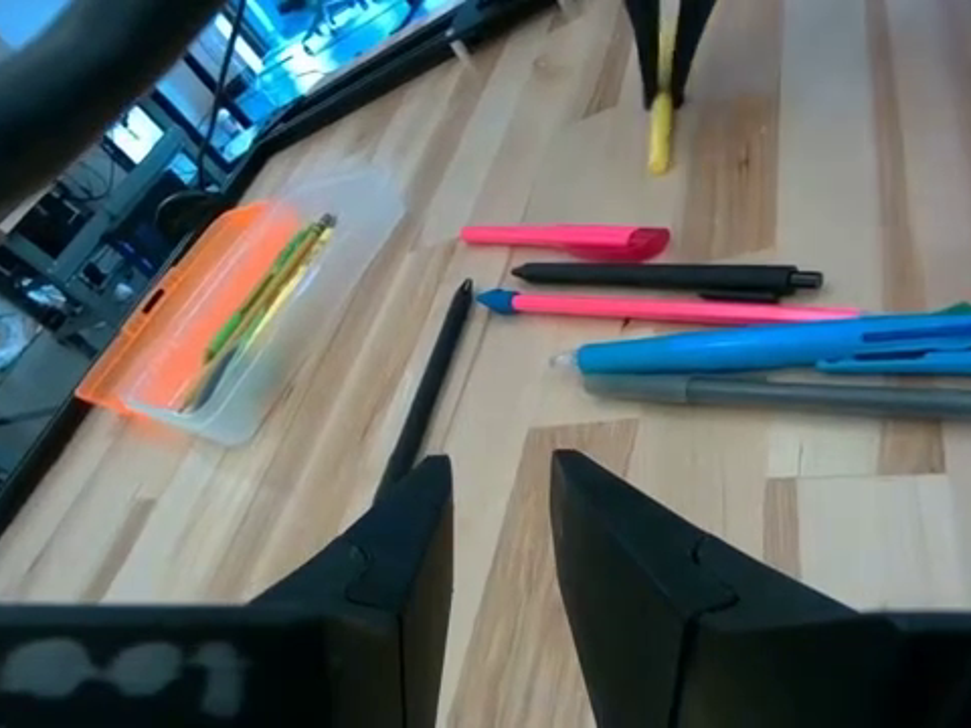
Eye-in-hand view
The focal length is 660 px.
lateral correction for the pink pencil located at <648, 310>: right by 6.8 cm
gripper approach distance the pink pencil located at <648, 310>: 15.2 cm
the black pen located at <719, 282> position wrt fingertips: right by 9.0 cm, then up by 0.3 cm, then forward by 14.4 cm
